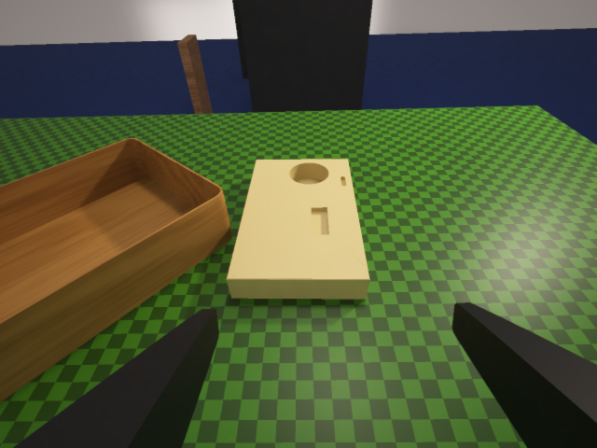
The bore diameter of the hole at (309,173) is 1.5in.
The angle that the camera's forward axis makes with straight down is 48 deg.
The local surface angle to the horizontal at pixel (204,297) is 0 deg.
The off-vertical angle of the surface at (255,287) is 0 deg.
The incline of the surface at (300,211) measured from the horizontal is 0 deg.
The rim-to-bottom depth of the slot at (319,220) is 0.2in.
